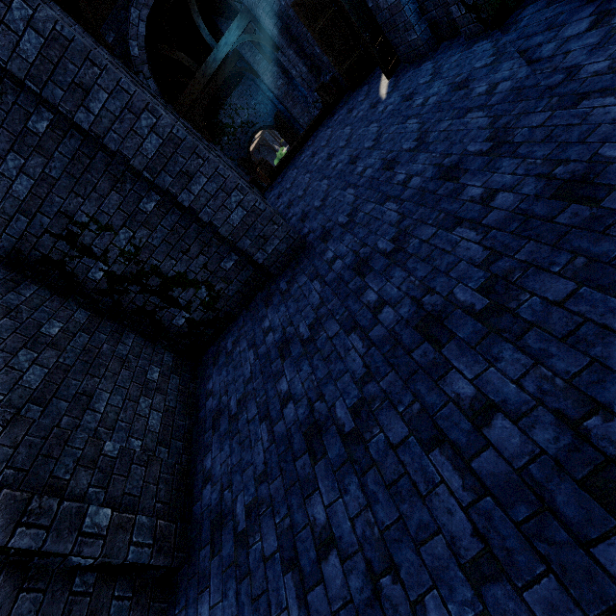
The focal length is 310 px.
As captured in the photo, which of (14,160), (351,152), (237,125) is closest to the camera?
(14,160)

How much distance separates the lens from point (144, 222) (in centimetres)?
501

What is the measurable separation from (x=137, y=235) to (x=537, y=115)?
5548 millimetres

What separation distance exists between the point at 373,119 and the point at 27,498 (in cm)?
803

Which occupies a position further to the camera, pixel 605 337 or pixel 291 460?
pixel 291 460

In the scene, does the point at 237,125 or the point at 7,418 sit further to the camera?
the point at 237,125

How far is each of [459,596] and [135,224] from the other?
570cm

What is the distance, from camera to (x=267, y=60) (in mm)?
16094

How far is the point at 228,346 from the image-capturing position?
5.67 metres

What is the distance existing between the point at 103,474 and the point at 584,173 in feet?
17.8

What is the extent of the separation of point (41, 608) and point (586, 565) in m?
3.86

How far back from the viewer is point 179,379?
18.2 feet

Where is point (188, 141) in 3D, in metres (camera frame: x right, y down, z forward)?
(-1.72, -2.38, 4.41)

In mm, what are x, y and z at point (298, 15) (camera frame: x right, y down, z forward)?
(-245, -7832, 8258)

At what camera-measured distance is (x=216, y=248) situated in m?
5.49

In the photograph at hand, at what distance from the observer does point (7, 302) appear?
4.23 metres

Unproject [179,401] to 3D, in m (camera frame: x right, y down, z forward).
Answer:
(-2.14, 1.56, 5.12)

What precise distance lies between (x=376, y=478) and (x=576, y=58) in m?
4.57

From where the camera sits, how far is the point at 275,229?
531 cm

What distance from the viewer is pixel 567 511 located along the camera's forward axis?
150 centimetres

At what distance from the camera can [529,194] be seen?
2672 mm

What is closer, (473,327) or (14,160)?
(473,327)

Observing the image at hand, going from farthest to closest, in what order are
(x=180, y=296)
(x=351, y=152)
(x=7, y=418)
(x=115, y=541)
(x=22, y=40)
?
(x=351, y=152) > (x=180, y=296) > (x=22, y=40) > (x=7, y=418) > (x=115, y=541)
